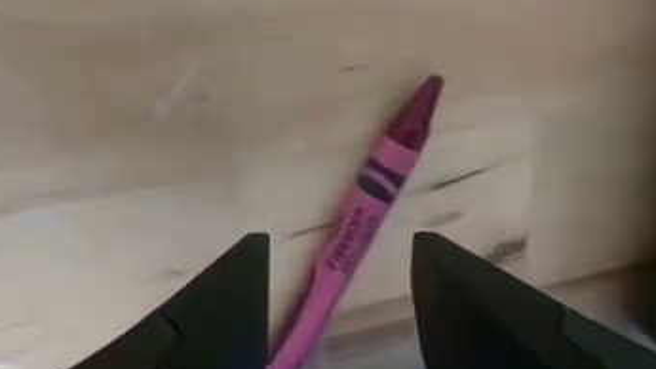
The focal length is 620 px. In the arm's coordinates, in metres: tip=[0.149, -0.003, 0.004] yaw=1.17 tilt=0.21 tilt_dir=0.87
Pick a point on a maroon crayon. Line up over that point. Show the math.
Maroon crayon: at (354, 225)
Where the gripper would land: (322, 204)
Error right in the picture ≈ 0.006 m
Error up in the picture ≈ -0.005 m
Picture right, in the arm's axes = (cos(yaw), sin(yaw)) = (cos(1.17), sin(1.17)) = (0.390, 0.921)
Picture up, in the arm's axes = (-sin(yaw), cos(yaw)) = (-0.921, 0.390)
Move = error right × picture right + error up × picture up = 0.006 × (0.390, 0.921) + (-0.005) × (-0.921, 0.390) = (0.007, 0.004) m
Goal = tip + move = (0.149, -0.003) + (0.007, 0.004) = (0.156, 0.001) m
Distance to move = √(0.007² + 0.004²) = 0.008 m
Lined up before the move (within 0.02 m)? 0.008 < 0.02, so yes
